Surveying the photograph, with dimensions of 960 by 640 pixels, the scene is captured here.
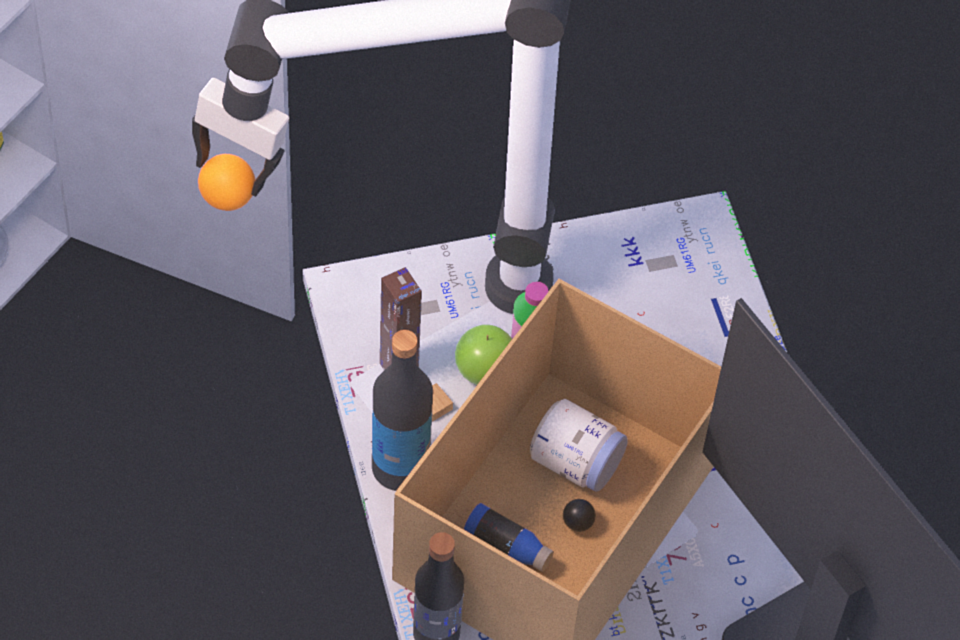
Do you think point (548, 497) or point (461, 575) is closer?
point (461, 575)

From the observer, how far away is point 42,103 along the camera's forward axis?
171.78 inches

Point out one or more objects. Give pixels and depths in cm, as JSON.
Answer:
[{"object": "bottle", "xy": [400, 414], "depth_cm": 320.3}]

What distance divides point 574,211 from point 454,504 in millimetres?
1496

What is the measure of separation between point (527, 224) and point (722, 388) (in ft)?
1.354

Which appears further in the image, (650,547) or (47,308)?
(47,308)

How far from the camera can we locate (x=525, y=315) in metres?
3.403

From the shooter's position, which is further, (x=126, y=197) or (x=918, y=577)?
(x=126, y=197)

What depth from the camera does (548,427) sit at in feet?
10.892

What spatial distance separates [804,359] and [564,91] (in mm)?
729

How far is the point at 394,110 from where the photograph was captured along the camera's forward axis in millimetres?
4876

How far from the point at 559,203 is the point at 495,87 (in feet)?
0.967

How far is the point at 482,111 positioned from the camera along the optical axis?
4.884 m

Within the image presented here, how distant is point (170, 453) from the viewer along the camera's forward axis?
444.0 centimetres

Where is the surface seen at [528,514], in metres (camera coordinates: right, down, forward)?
(0.063, 0.252, 3.345)

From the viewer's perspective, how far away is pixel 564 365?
11.245ft

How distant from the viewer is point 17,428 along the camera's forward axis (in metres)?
4.455

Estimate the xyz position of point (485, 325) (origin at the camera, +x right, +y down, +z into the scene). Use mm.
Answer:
(7, 7, 3429)
